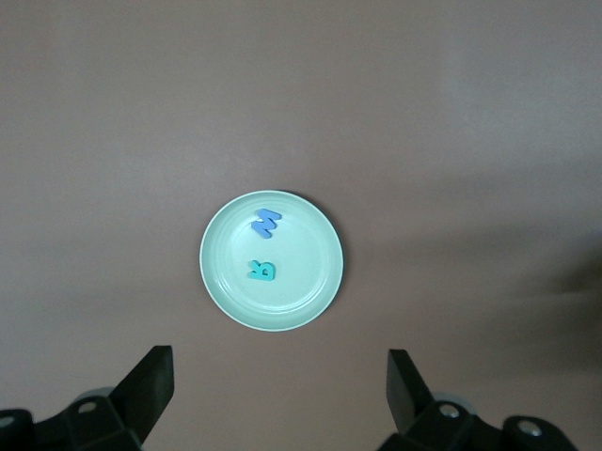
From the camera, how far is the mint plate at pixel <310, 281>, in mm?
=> 518 mm
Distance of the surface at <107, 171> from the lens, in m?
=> 0.529 m
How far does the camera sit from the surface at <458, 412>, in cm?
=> 10.4 cm
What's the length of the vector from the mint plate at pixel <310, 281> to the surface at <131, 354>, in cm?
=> 31.2 cm
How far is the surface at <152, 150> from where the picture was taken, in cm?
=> 51.9 cm
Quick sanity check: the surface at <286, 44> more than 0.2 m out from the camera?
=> yep
